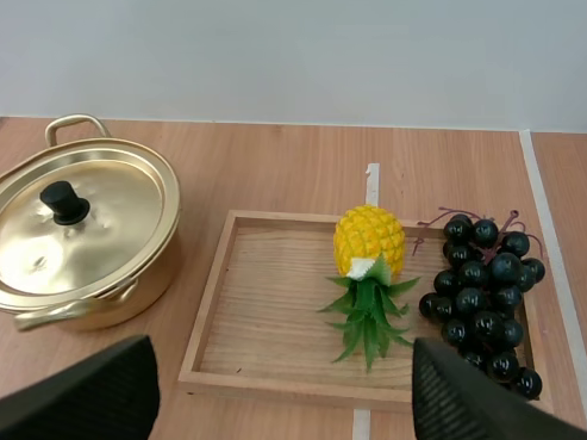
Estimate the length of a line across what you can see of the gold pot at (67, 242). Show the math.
Real size ≈ 16.4 cm
Edges: (5, 309), (159, 155)
Apparent size = sqrt((159 - 5)^2 + (309 - 155)^2) = 218 px
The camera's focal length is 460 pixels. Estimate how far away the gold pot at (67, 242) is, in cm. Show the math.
Depth = focal length * real size / apparent size = 460 * 16.4 / 218 = 34.6 cm
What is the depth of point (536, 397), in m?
0.314
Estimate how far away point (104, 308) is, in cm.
32.0
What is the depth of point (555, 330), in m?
0.368
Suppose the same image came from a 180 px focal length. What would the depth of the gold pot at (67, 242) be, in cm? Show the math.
Depth = focal length * real size / apparent size = 180 * 16.4 / 218 = 13.5 cm
